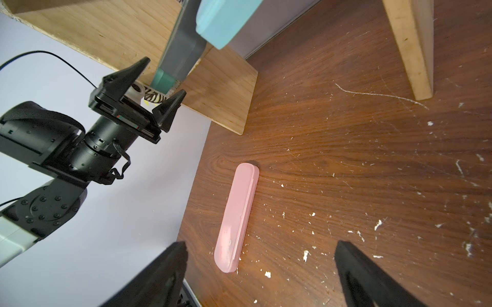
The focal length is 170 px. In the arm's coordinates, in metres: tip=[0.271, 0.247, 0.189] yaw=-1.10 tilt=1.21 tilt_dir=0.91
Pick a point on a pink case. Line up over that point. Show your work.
Pink case: pixel (228, 247)
Going straight down, the gripper lands at: (376, 261)
Offset right in the image ~ -0.265 m
Offset up in the image ~ 0.025 m
Image right, in the arm's axes = (cos(yaw), sin(yaw)) = (cos(-1.10), sin(-1.10)) = (0.454, -0.891)
Image up, in the arm's axes = (-sin(yaw), cos(yaw)) = (0.891, 0.454)
Move = offset right * image right + offset up * image up = -0.265 * (0.454, -0.891) + 0.025 * (0.891, 0.454) = (-0.098, 0.247) m
Goal = tip + move = (0.271, 0.247) + (-0.098, 0.247) = (0.173, 0.494) m
Distance to move = sqrt((-0.098)**2 + 0.247**2) = 0.266 m
Lined up before moving (within 0.02 m)? 0.266 >= 0.02, so no
